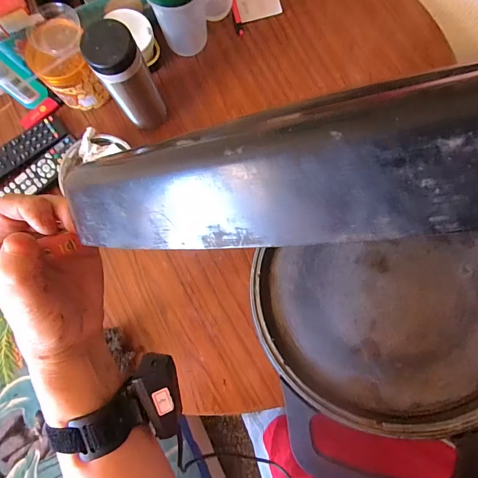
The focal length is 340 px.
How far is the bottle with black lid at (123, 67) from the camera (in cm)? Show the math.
Opposite edges: (94, 21), (152, 129)
True span ~ 17.8 cm
Span in the image = sqrt((152 - 94)**2 + (129 - 21)**2) = 123 px
Depth = focal length * true span / span in the image = 340 * 17.8 / 123 = 49.2 cm
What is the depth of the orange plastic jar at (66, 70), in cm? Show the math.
Opposite edges: (46, 21), (84, 111)
True span ~ 15.7 cm
Span in the image = sqrt((84 - 46)**2 + (111 - 21)**2) = 98 px
Depth = focal length * true span / span in the image = 340 * 15.7 / 98 = 54.5 cm
